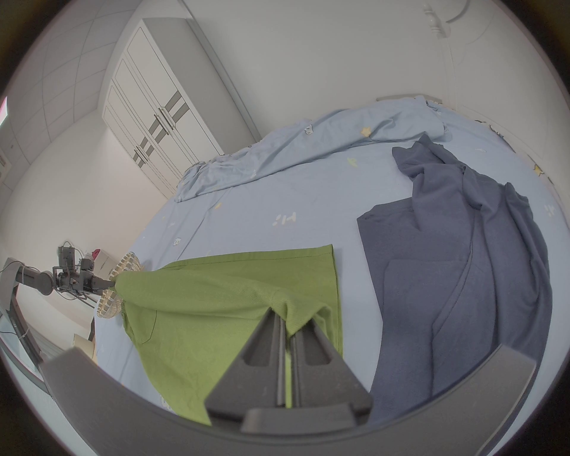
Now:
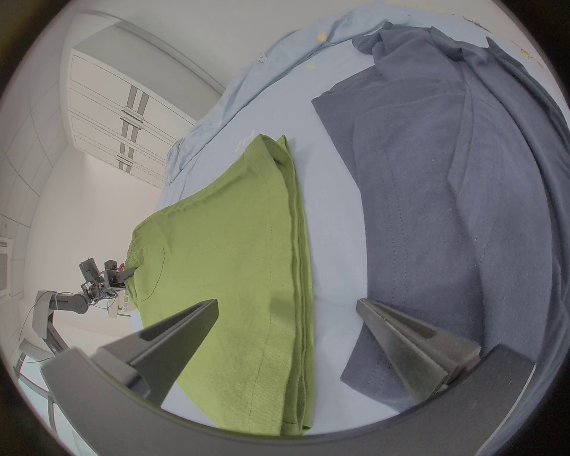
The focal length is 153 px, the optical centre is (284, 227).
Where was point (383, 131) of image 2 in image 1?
[406, 279]
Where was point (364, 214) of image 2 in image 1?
[382, 335]
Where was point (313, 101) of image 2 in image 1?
[358, 219]
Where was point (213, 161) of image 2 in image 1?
[242, 217]
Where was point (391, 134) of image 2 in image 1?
[411, 283]
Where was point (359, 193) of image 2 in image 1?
[381, 319]
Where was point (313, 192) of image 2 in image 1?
[350, 307]
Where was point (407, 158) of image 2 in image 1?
[415, 305]
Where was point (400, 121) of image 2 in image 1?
[419, 274]
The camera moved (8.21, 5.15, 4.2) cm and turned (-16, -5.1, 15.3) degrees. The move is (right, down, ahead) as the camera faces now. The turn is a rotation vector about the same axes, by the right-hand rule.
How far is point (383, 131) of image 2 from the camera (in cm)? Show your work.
In image 1: (406, 279)
Lens distortion: too large to triangulate
Depth: about 9.2 cm
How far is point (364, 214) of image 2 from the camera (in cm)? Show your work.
In image 1: (382, 335)
Lens distortion: too large to triangulate
Depth: about 9.0 cm
